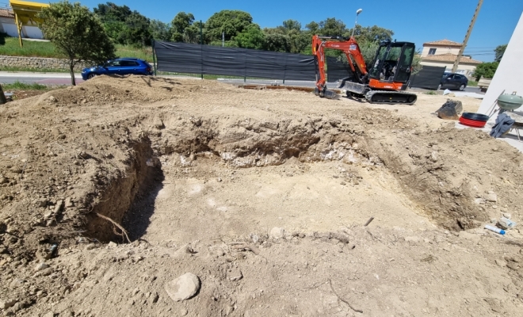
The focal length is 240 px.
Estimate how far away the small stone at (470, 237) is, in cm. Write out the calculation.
Endpoints: (458, 234), (480, 239)
Real size ~ 36.9 cm
Size in the image = sqrt((480 - 458)**2 + (239 - 234)**2) = 23 px
Distance from the camera = focal length * real size / size in the image = 240 * 36.9 / 23 = 385.0 cm
